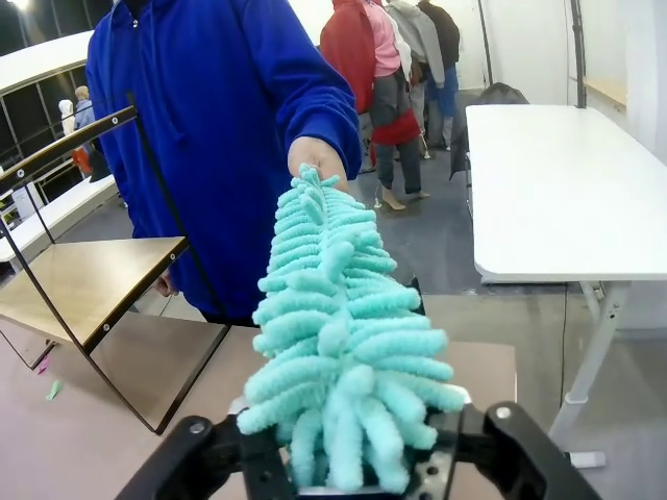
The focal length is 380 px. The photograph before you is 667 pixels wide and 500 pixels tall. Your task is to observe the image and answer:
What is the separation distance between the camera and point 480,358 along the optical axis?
0.406 meters

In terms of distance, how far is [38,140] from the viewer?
14.273 feet

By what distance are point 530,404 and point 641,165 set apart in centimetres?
88.3

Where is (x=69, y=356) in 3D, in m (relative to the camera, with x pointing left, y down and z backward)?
(0.490, 0.180, -0.555)

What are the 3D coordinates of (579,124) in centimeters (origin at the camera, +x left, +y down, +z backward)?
(-84.2, -46.4, -103.0)

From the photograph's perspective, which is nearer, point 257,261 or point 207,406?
point 207,406

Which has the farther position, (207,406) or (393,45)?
(393,45)

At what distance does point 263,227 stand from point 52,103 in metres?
6.137

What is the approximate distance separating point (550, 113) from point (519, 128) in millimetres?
273

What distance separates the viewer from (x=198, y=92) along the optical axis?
0.489 m

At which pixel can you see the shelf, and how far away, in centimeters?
(84,282), 41.9 centimeters

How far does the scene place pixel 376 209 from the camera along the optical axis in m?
2.634

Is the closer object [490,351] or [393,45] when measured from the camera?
[490,351]

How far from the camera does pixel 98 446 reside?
387mm

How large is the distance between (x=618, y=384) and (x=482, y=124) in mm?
1072

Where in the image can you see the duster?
(334, 314)

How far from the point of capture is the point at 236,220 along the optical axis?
60.1 centimetres

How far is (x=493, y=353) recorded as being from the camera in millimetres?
408

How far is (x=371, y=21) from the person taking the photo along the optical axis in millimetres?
1937
